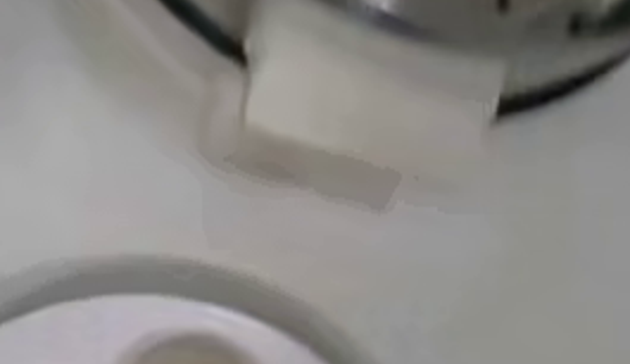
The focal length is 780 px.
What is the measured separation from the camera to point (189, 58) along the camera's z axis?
0.326m

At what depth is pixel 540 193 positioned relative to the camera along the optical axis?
0.496 metres

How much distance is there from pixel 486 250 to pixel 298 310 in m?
0.119

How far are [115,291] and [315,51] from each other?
7.91 inches

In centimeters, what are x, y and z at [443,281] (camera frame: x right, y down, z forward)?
(7.1, 5.8, 46.1)

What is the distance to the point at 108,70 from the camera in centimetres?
43.0

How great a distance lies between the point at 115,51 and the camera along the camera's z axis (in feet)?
1.425

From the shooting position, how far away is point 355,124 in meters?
0.260

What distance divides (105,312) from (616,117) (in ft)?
1.111

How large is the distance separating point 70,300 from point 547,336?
0.906 feet

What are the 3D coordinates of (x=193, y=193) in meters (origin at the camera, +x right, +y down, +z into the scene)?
(-0.067, 0.007, 0.426)

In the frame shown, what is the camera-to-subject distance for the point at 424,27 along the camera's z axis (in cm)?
25.4

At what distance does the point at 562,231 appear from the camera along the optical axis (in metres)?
0.494

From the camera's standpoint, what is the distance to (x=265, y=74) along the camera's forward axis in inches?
9.92

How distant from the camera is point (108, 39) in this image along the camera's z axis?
435 millimetres

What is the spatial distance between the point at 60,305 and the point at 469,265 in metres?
0.236

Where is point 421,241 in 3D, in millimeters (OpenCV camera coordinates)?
(58, 35, 463)

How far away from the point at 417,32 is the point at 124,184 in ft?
0.698
